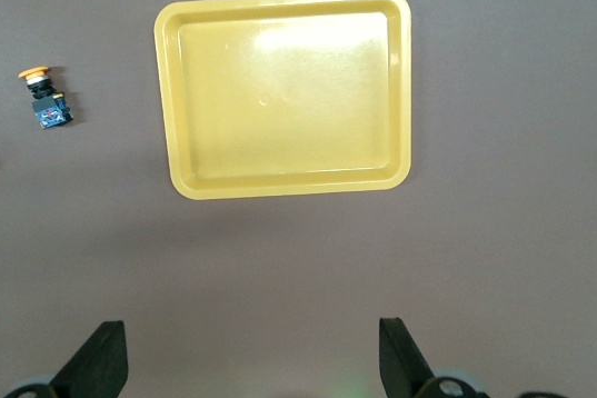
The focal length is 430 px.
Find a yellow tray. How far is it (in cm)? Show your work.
Pixel: (285, 88)
Endpoints: (163, 102), (409, 87)
Span in pixels = sqrt((409 - 163)^2 + (102 - 87)^2) = 246 px
Actual span ≈ 32.9 cm
Distance from the camera = focal length * actual span / span in pixels = 430 * 32.9 / 246 = 57.5 cm
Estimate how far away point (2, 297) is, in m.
0.674
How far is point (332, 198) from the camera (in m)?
0.626
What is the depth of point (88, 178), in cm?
62.8
